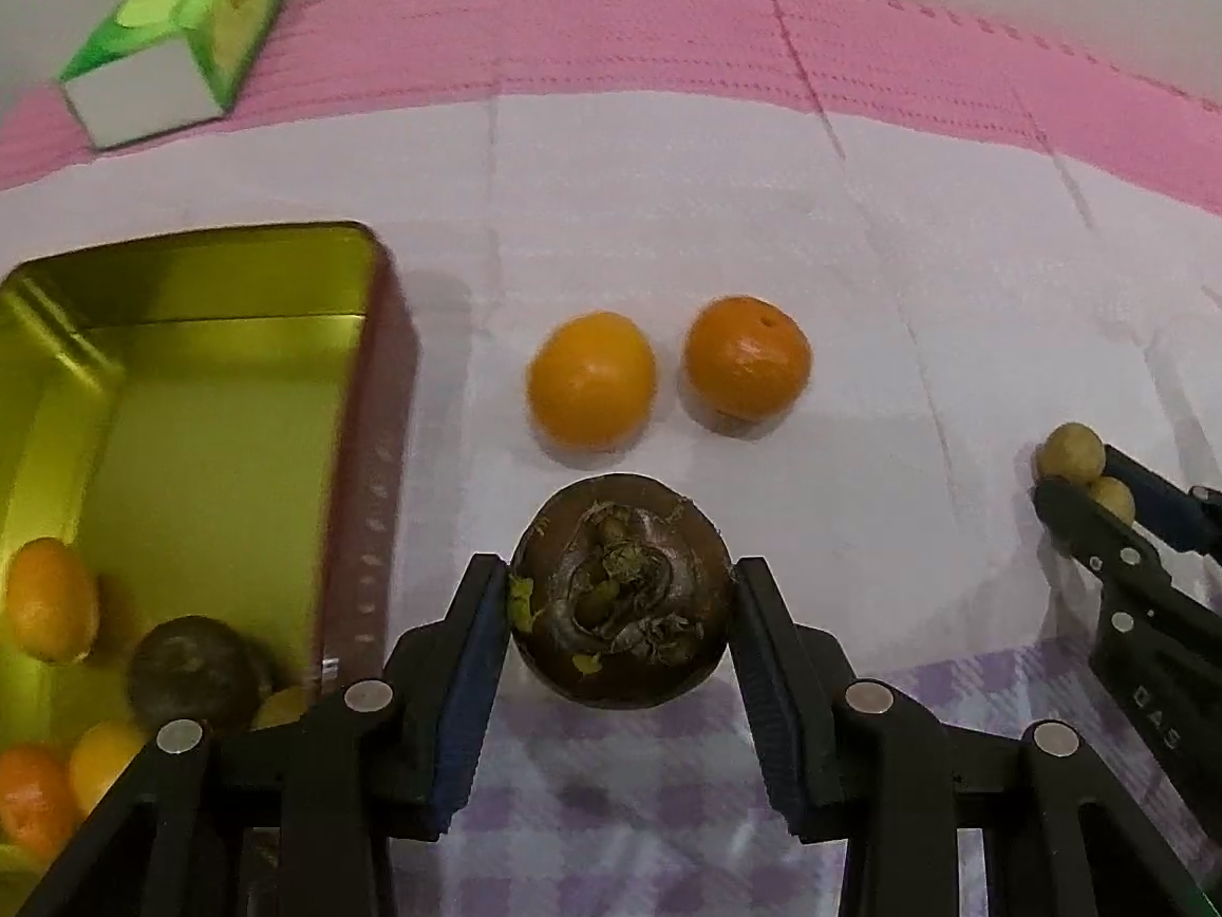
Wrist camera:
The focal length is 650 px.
Input: Is a leftward sweep from the image centre the one that risks meeting the tin at column 371, row 429?
Output: yes
Input: Pushing it toward the image centre, which direction does the cloth at column 931, row 281 go: left or right?
Output: left
